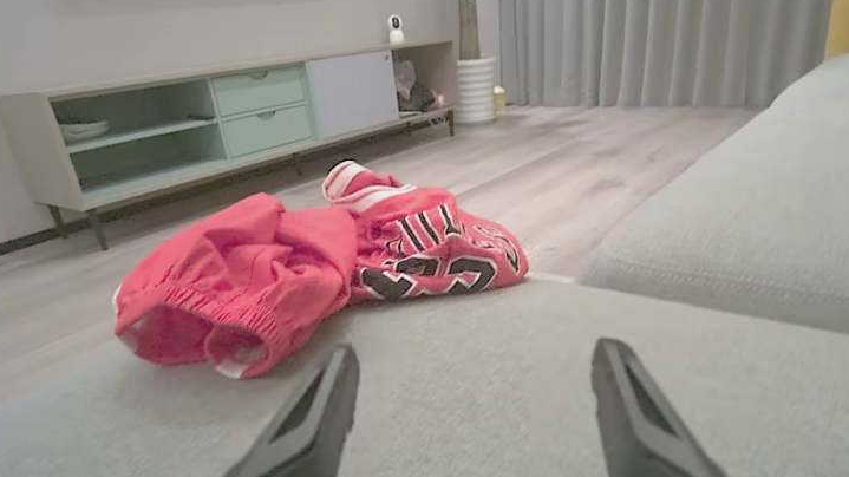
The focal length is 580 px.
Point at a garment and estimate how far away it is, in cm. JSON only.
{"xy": [226, 300], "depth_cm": 34.6}
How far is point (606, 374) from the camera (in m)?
0.098
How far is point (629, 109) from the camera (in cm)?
364.2
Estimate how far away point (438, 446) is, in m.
0.283
